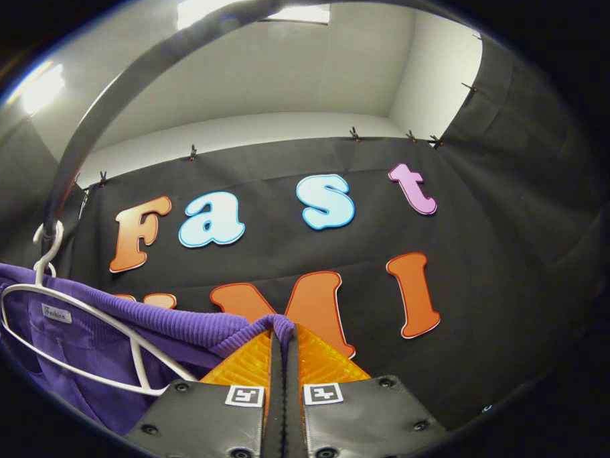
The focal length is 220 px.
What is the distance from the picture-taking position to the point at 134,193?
26.97 inches

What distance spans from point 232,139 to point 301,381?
150.3 cm

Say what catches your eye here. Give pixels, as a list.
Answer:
- white hanger (71, 308)

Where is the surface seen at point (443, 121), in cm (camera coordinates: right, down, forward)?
(104.7, -88.2, 117.0)

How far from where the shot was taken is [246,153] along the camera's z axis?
32.21 inches

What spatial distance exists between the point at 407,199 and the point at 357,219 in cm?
24.9

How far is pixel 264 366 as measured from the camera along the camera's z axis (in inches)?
3.35

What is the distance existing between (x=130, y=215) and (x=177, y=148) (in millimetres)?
835

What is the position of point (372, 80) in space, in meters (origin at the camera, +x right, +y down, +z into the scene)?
(0.623, -1.422, 1.372)

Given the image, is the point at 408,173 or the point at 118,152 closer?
the point at 408,173

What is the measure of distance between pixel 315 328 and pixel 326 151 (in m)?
0.733

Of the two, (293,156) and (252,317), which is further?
(293,156)

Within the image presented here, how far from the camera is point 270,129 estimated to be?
1374 millimetres

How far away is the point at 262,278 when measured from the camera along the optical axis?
57.1 centimetres

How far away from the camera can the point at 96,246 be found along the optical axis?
0.545 meters

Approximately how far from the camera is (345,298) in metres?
0.566

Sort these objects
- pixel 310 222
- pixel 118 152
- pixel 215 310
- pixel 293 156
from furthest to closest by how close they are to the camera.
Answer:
pixel 118 152, pixel 293 156, pixel 310 222, pixel 215 310

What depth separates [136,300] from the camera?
1.602 ft
